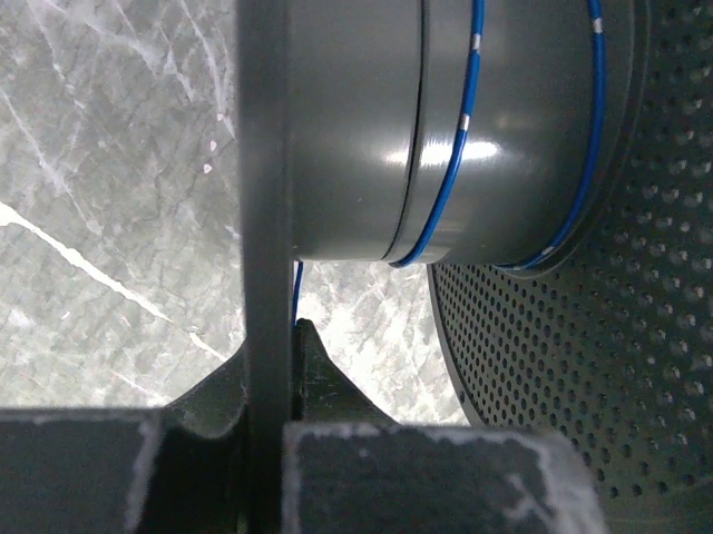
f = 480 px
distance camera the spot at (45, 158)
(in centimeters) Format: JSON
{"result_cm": 19.5}
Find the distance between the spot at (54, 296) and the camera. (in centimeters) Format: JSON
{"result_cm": 20.6}
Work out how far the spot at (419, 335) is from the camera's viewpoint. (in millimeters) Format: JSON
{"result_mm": 274}
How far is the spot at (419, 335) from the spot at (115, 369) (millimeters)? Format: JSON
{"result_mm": 160}
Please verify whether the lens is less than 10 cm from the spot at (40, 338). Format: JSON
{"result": false}
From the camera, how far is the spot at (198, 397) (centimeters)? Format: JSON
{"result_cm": 8.2}
